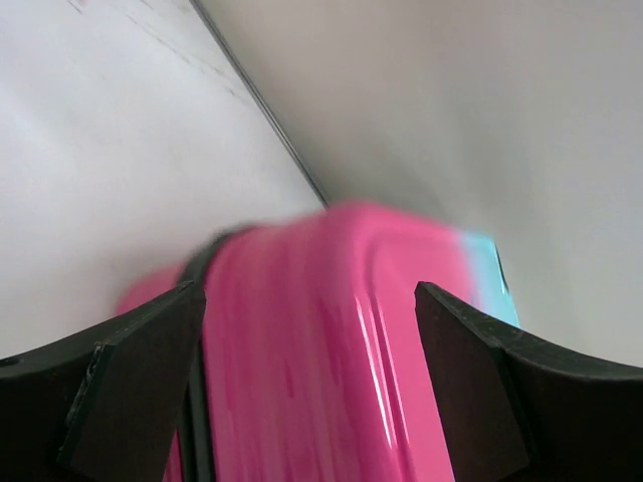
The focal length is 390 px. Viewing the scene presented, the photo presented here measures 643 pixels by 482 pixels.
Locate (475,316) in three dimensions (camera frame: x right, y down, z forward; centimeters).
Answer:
(4.0, 1.9, 10.4)

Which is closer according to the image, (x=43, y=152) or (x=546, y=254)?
(x=43, y=152)

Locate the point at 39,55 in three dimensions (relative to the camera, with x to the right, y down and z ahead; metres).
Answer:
(-0.221, -0.148, 0.302)

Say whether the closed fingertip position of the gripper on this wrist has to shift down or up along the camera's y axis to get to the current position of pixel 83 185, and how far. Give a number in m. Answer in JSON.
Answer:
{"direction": "up", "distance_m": 0.065}

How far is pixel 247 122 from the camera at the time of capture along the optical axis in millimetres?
490

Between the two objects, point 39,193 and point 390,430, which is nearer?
point 390,430

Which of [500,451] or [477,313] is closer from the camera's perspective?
[500,451]

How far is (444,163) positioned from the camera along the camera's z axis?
528 mm

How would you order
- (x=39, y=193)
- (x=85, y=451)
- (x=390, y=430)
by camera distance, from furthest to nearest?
(x=39, y=193)
(x=390, y=430)
(x=85, y=451)

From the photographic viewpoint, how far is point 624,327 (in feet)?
2.09

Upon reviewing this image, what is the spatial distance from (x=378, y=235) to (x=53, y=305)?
0.23m

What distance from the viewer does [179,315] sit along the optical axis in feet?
0.40

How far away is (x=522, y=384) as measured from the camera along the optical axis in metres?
0.07

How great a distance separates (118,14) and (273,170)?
228 millimetres

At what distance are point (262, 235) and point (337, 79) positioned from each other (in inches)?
12.77

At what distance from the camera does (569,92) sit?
0.42m

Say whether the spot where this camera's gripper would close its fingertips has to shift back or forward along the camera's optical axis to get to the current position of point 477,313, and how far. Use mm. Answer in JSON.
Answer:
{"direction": "back", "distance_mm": 42}

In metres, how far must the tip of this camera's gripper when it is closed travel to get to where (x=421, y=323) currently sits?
0.04

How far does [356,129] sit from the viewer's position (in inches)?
20.96

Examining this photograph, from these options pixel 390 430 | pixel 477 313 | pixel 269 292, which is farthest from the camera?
pixel 269 292

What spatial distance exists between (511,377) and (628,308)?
694mm

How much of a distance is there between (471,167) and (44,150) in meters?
0.47

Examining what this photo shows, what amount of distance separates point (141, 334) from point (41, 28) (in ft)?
1.11

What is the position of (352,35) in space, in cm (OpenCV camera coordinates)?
(3.2, -24.4, 45.1)

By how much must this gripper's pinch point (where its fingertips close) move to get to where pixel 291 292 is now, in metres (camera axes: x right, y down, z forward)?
(-0.012, 0.009, 0.063)

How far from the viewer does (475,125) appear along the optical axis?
0.48 metres

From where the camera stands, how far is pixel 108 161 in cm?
32.9
